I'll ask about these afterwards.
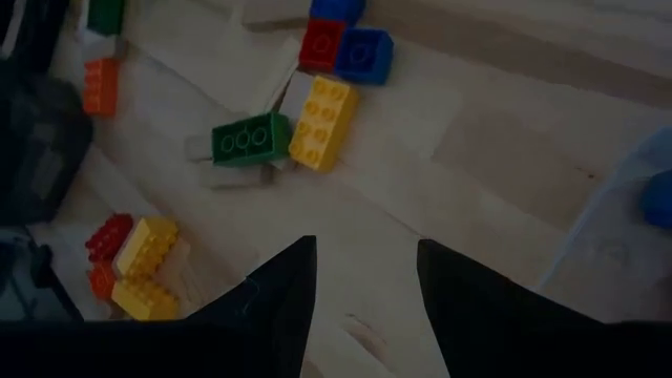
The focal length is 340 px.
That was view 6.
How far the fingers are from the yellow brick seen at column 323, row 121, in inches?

It measures 6.2 in.

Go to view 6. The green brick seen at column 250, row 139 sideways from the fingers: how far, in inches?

About 3.1 in to the left, I think.

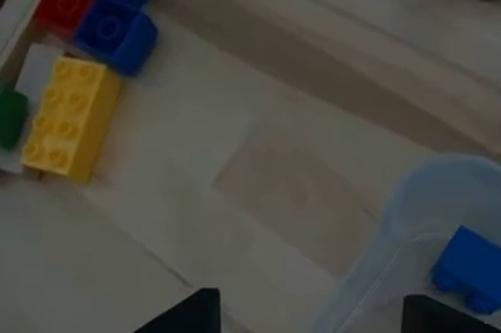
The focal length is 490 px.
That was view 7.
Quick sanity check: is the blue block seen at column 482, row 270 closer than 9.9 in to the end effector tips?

Yes

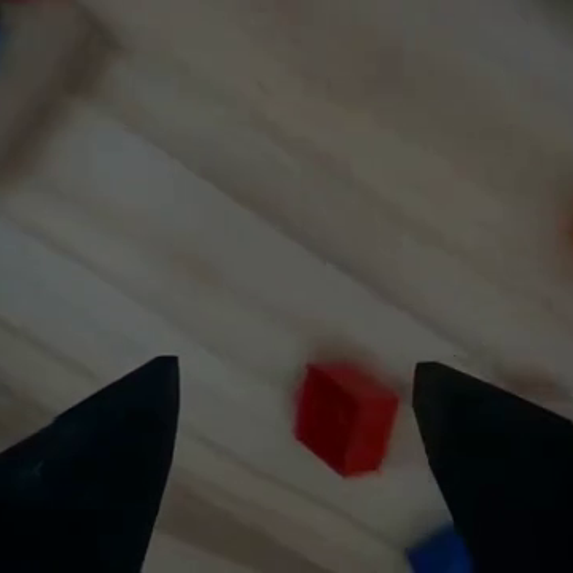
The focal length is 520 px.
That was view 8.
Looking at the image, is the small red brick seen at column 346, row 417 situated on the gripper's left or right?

Confirmed: right.

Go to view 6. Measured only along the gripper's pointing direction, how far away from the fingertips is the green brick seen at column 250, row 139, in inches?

6.4 in from the fingertips.

